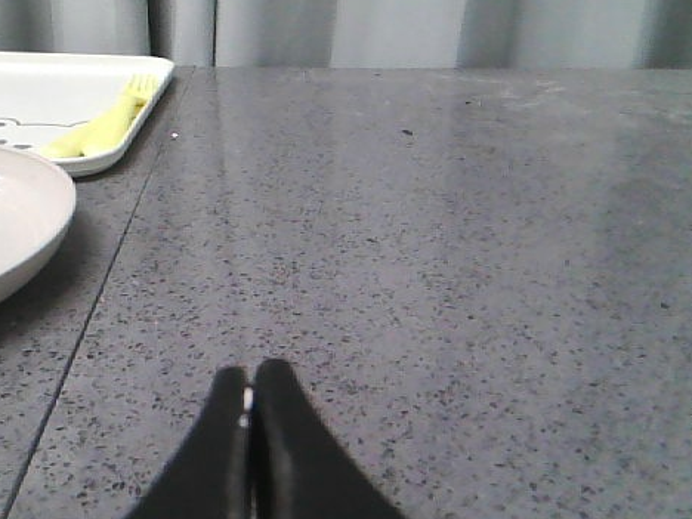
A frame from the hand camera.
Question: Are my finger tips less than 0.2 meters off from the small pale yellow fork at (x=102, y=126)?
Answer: No

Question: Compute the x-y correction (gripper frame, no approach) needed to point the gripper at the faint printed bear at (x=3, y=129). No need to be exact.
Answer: Left: 0.18 meters / down: 0.05 meters

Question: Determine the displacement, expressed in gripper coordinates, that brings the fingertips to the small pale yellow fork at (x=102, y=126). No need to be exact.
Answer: Left: 0.10 meters / down: 0.04 meters / forward: 0.37 meters

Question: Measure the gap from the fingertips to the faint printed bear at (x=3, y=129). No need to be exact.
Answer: 0.44 meters

